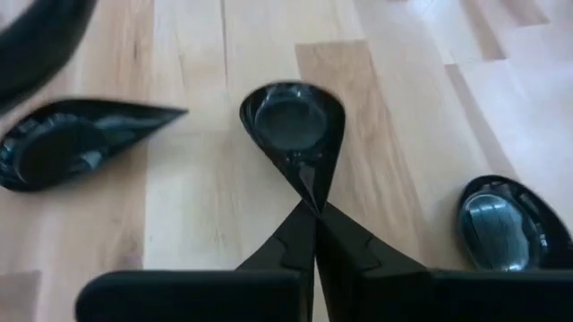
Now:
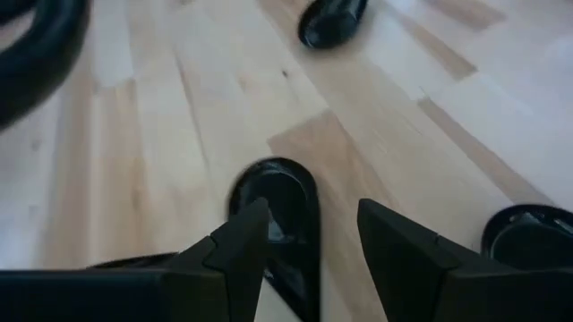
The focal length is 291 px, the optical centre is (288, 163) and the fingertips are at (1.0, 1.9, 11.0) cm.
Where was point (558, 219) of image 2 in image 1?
[523, 194]
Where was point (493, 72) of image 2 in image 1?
[518, 64]
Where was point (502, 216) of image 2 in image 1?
[482, 181]
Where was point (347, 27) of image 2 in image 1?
out of view
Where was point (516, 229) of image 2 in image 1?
[487, 193]
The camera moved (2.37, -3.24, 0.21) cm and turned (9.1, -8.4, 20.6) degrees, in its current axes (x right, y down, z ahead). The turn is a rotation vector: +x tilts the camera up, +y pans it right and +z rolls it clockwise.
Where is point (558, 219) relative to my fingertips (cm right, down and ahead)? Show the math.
Match in image 1: (523, 194)
Lens distortion: small
With the camera's turn undone = (523, 194) rotated by (-9.1, 8.4, -20.6) degrees = (609, 141)
Parallax in y = 141 - 219 = -78 px
Pixels from centre = 141 - 163 = -22 px
Depth = (focal length * move down - pixels from centre * move ahead) / parallax = (291 * (-3.24) - (-22) * 0.21) / (-78) = (-942.84 - (-4.62)) / (-78) = -938.22 / (-78) = 12.0 cm
Right of the camera ~ 11.3 cm
Down from the camera ~ 2.3 cm
Offset = (right, down, depth) - fingertips = (11.3, 2.3, 12.0) - (1.0, 1.9, 11.0) = (10.3, 0.4, 1.0) cm
Is that point where the fingertips would close? no
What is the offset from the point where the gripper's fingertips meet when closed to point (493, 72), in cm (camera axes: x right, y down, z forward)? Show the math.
Match in image 1: (518, 64)
Lens distortion: small
With the camera's turn undone = (518, 64) rotated by (-9.1, 8.4, -20.6) degrees = (530, 18)
Parallax in y = 18 - 72 = -54 px
Pixels from centre = 18 - 163 = -145 px
Depth = (focal length * move down - pixels from centre * move ahead) / parallax = (291 * (-3.24) - (-145) * 0.21) / (-54) = (-942.84 - (-30.45)) / (-54) = -912.39 / (-54) = 16.9 cm
Right of the camera ~ 12.1 cm
Down from the camera ~ -5.4 cm
Offset = (right, down, depth) - fingertips = (12.1, -5.4, 16.9) - (1.0, 1.9, 11.0) = (11.1, -7.3, 5.9) cm
Is that point where the fingertips would close? no
